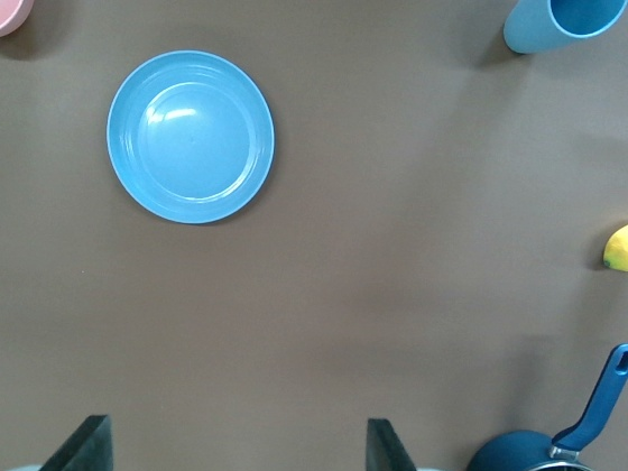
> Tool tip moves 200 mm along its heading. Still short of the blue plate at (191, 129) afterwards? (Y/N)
Y
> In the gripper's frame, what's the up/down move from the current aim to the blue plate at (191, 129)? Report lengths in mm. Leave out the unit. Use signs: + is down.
-189
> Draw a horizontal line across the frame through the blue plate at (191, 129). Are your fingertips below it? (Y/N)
Y
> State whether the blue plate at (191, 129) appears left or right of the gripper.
left
